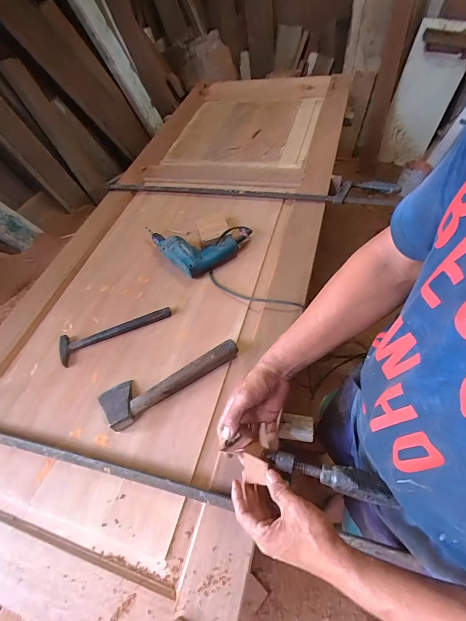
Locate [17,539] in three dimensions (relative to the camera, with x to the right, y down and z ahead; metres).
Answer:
(-0.388, 0.412, 0.568)

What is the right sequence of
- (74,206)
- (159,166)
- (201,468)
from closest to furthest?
(201,468) < (159,166) < (74,206)

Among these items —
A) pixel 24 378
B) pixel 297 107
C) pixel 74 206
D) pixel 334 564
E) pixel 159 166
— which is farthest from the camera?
pixel 74 206

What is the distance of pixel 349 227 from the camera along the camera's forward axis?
102.6 centimetres

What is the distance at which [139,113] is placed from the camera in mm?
1965

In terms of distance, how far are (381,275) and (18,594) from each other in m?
0.758

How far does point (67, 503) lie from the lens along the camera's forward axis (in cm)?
59.9

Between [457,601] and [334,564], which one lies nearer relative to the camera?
[457,601]

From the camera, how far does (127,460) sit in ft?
2.047

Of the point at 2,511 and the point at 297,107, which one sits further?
the point at 297,107

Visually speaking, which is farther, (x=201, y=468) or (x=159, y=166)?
(x=159, y=166)

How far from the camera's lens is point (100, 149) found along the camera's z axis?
1.614m

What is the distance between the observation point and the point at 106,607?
493 mm

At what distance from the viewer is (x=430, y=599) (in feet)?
1.001

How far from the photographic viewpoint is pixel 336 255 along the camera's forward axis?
3.532 feet

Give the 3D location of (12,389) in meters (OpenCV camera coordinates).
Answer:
(-0.531, 0.191, 0.761)

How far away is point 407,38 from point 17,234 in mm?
2583

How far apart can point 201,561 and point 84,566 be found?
0.661 ft

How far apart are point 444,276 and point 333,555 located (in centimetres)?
32.3

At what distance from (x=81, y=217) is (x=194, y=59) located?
1.586 metres

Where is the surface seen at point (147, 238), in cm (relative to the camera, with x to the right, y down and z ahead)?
(-26.6, -22.6, 99.0)

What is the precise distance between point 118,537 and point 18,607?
0.556 ft

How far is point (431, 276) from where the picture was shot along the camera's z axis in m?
0.279
